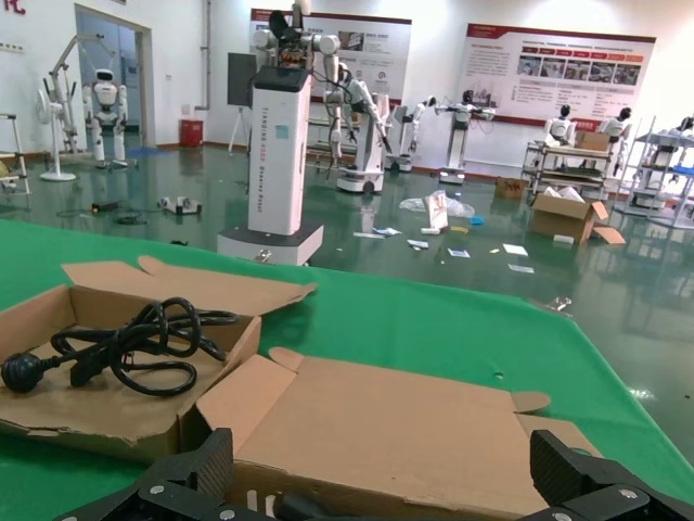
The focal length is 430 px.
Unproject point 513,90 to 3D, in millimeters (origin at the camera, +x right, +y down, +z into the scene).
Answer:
(2429, -2552, 6249)

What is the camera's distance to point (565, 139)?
5.873 metres

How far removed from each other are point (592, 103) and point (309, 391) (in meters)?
7.158

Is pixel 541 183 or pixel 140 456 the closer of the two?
pixel 140 456

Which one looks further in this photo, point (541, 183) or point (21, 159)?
point (541, 183)

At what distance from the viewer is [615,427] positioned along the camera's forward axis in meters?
0.446

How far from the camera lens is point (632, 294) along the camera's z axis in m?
3.105

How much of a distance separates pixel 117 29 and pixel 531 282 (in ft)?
20.023

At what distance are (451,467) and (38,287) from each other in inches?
24.13

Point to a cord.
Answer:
(131, 347)

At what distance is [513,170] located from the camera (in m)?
6.531

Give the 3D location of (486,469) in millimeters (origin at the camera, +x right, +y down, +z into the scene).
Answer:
(107, 161, 329)

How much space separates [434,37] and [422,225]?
3557 mm

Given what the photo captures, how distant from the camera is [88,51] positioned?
17.432 feet

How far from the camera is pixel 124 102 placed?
17.516ft

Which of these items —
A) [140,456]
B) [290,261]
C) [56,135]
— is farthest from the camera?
[56,135]

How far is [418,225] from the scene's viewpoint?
431.1 centimetres

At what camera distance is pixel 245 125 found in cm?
683.1

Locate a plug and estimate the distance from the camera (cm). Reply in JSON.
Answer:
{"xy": [287, 505], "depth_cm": 25.5}
